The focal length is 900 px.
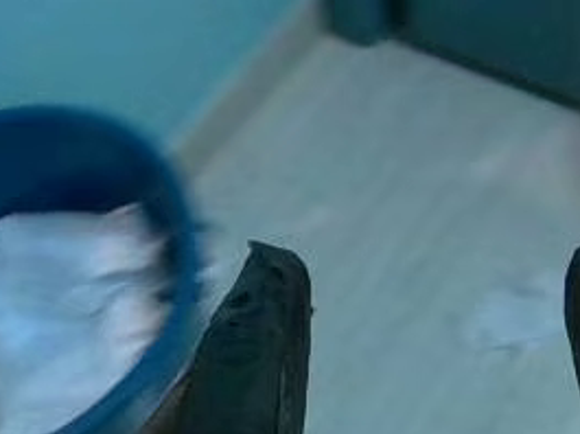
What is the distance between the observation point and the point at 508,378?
845 mm

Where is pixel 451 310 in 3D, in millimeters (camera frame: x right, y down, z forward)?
(162, 93, 891)

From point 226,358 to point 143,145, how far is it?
2.089ft

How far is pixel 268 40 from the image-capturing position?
105.3cm

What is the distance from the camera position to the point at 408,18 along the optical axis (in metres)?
1.07

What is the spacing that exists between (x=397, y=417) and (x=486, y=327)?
0.13 meters

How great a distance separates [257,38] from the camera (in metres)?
1.03

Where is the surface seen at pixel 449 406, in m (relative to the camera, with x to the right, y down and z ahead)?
(0.149, 0.177, 0.835)

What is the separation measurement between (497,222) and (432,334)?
0.15 m

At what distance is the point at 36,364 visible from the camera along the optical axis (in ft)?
2.58

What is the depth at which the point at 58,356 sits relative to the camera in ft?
2.60

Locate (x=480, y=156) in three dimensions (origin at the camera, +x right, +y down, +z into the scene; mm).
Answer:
(214, -68, 997)

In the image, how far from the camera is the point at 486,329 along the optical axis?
875 mm

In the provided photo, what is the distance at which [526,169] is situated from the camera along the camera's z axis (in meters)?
0.98

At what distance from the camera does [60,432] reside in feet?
1.92
